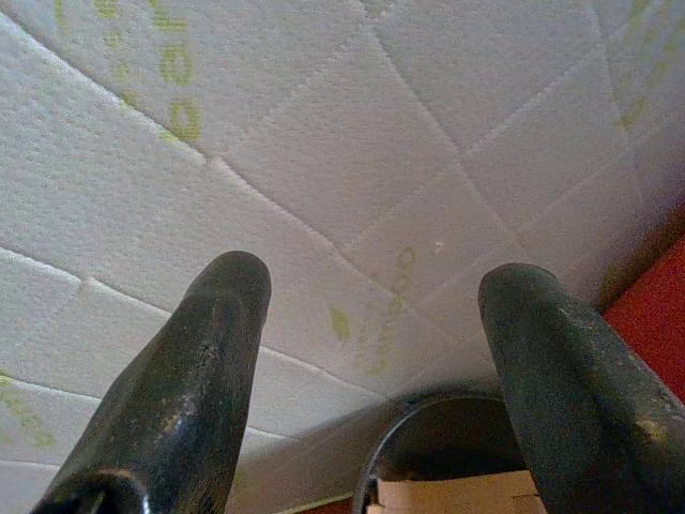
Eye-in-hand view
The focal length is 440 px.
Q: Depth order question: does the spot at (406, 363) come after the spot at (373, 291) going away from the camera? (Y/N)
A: Y.
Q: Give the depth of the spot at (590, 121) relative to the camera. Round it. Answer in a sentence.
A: The camera is separated from the spot at (590, 121) by 28 cm.
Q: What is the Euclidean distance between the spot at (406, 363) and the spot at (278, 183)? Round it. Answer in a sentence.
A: The actual distance between the spot at (406, 363) and the spot at (278, 183) is close to 25 cm.
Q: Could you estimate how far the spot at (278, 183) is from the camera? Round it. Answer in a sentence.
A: In this image, the depth of the spot at (278, 183) is roughly 25 cm.
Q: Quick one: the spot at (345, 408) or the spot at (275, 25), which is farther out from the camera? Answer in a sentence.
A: Of the spot at (275, 25) and the spot at (345, 408), the one with the larger depth is the spot at (345, 408).
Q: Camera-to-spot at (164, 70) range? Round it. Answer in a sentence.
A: The range from the camera to the spot at (164, 70) is 19 cm.
